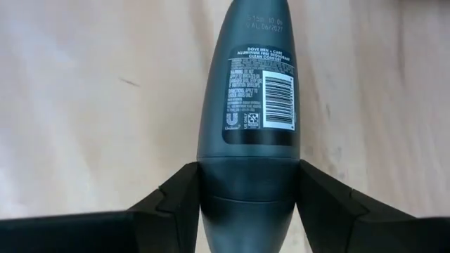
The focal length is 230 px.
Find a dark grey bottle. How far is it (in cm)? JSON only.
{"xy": [249, 140], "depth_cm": 8.5}
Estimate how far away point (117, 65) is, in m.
0.160
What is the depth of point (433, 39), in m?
0.128
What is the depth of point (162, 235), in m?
0.051
